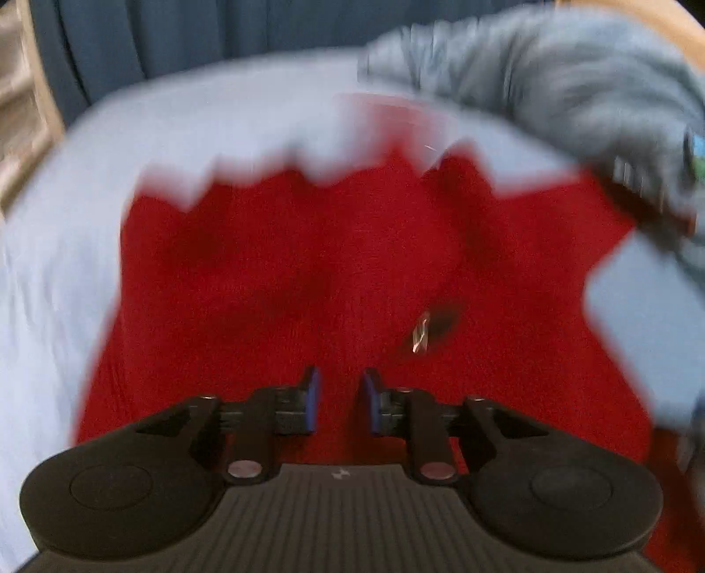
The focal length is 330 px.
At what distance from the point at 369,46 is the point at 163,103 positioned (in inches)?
29.61

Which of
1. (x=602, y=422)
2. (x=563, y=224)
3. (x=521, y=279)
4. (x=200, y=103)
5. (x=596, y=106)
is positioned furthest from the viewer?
(x=200, y=103)

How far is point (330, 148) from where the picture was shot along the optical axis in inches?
16.11

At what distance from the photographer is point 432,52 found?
568mm

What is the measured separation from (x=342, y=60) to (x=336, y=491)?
3.424 ft

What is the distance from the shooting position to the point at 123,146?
465 millimetres

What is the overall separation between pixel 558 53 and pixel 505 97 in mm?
174

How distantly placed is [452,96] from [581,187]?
1.227 feet

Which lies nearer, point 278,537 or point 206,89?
point 278,537

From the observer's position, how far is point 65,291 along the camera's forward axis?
0.803 ft

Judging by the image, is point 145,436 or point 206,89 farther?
point 206,89

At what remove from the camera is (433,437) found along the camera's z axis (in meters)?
0.07

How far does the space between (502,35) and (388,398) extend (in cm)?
65.3

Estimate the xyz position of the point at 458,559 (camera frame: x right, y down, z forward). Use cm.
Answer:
(1.8, 4.1, 3.6)

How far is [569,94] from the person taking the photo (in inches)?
15.20

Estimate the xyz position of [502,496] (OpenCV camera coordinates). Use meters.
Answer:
(0.030, 0.039, 0.048)

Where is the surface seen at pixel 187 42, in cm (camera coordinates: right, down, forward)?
(-49.0, -78.7, 72.1)

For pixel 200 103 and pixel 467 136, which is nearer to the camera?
pixel 467 136

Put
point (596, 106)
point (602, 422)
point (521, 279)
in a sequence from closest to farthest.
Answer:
point (602, 422) → point (521, 279) → point (596, 106)

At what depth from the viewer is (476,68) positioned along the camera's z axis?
49.9 centimetres

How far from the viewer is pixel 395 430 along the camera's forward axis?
0.10 meters

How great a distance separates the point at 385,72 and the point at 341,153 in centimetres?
45.8

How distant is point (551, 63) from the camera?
375mm
